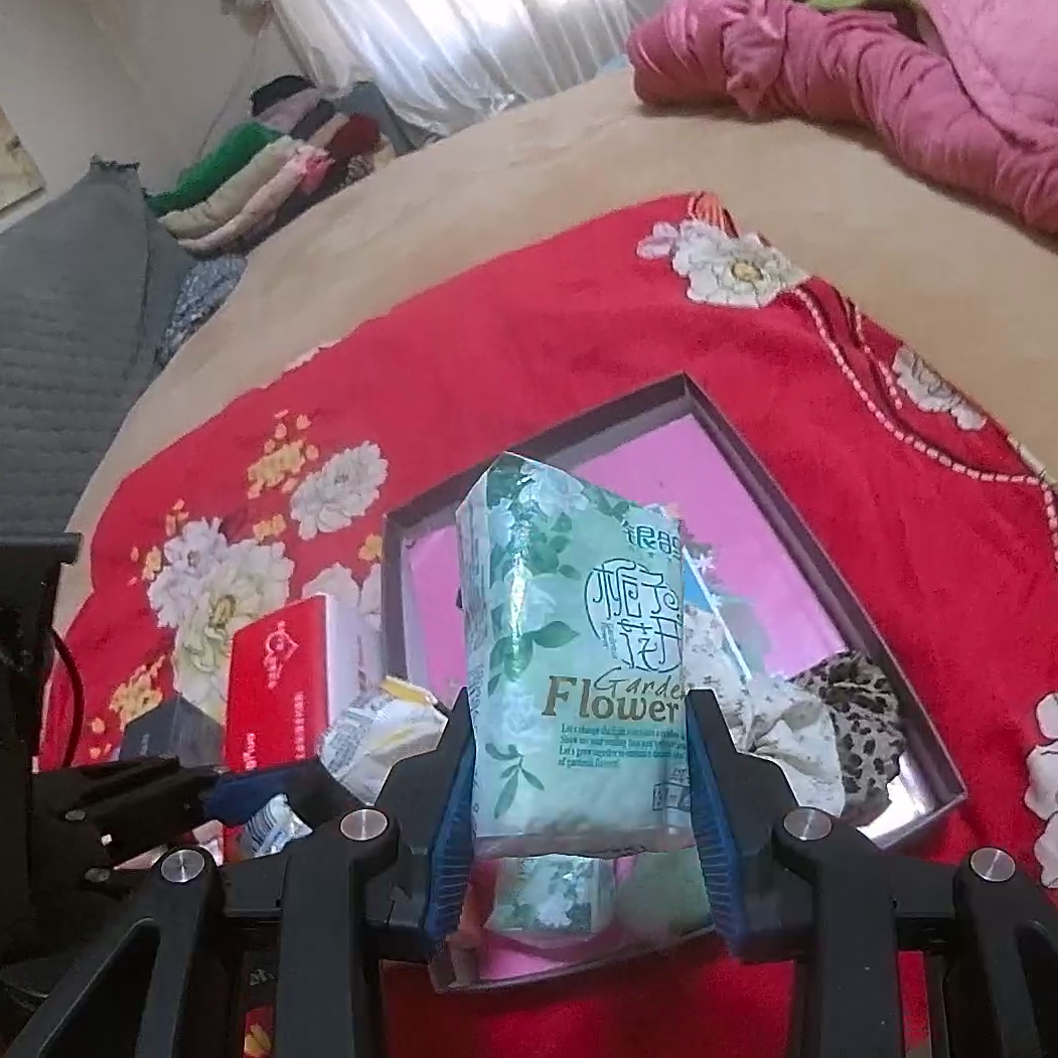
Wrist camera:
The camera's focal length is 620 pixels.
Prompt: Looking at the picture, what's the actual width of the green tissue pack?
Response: Approx. 4.1 centimeters.

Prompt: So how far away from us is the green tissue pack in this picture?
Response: Approx. 11.4 centimeters.

